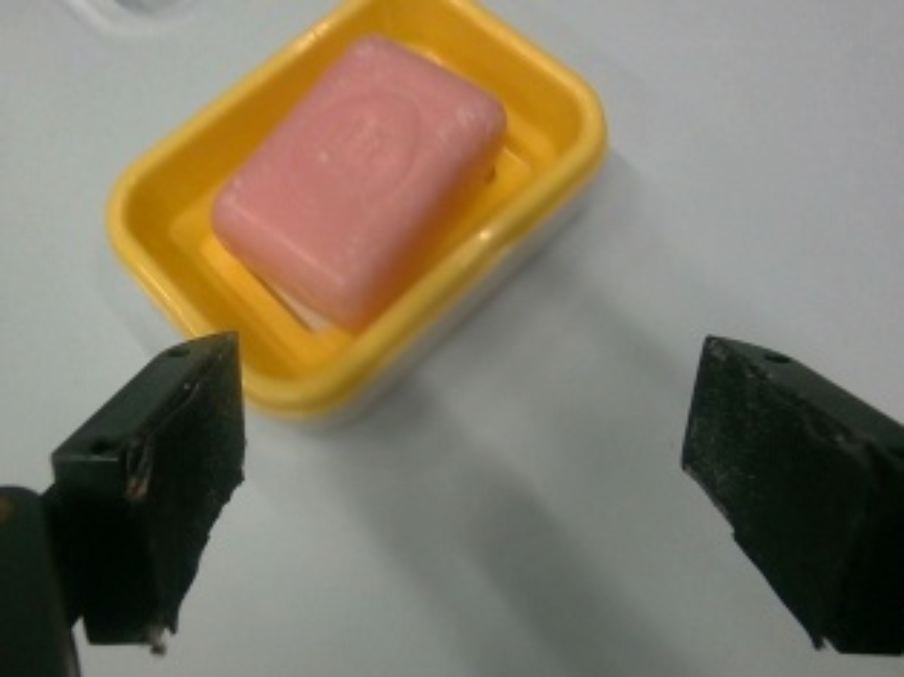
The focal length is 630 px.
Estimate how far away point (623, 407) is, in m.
0.182
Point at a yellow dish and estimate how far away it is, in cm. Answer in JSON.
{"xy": [154, 231], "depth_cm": 18.6}
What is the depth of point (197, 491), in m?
0.083
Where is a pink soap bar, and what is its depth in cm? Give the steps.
Position in the image: (361, 174)
Edges: (270, 286), (458, 76)
Size in pixels = √((458 − 270)² + (286 − 76)²) = 282 px
Actual size ≈ 7.8 cm
Depth = focal length × actual size / size in pixels = 630 × 7.8 / 282 = 17.4 cm
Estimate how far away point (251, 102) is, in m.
0.187
